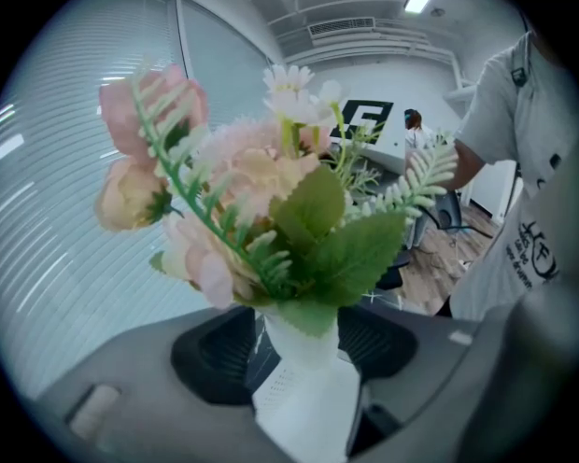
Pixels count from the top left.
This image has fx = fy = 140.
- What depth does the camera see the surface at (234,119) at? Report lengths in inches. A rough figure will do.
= 24
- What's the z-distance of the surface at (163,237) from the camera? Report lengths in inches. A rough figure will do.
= 13
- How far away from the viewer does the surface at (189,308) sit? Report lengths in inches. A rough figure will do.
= 15
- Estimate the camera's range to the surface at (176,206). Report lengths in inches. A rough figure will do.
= 15
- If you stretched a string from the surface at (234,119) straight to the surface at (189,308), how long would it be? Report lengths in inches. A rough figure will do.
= 35
